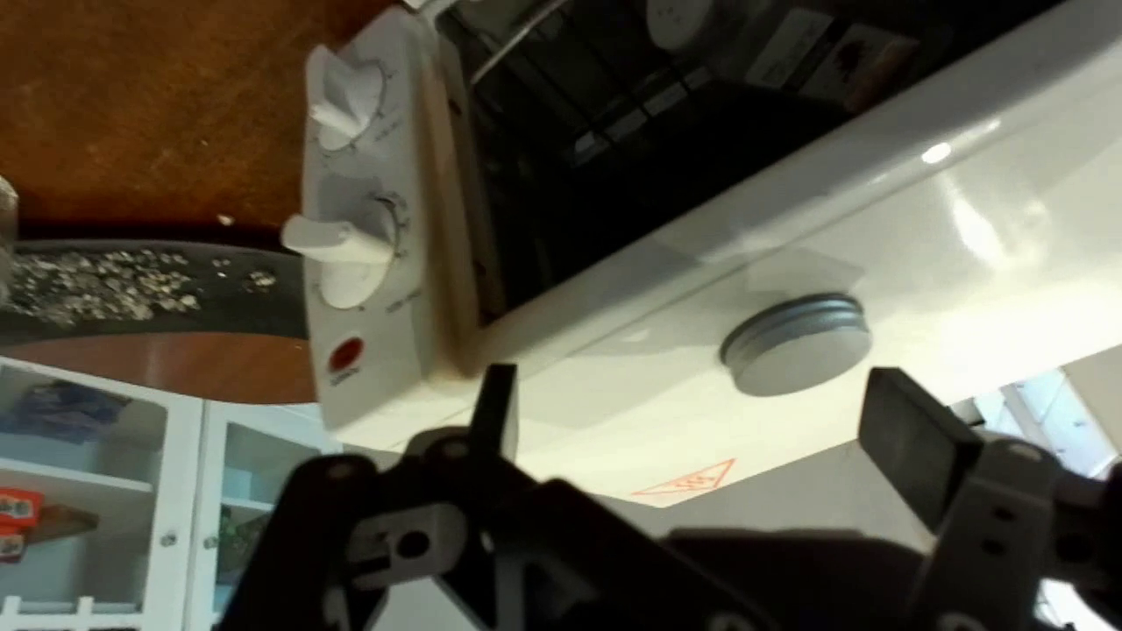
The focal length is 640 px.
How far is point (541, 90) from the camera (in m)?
0.33
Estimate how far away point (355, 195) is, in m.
0.23
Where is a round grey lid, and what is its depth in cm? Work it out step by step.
Pixel: (802, 360)
Endpoints: (725, 368), (866, 321)
Span in pixels = sqrt((866 - 725)^2 + (368 - 321)^2) = 149 px
Actual span ≈ 4.1 cm
Distance = focal length * actual span / span in pixels = 640 * 4.1 / 149 = 17.6 cm
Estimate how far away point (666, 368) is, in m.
0.20
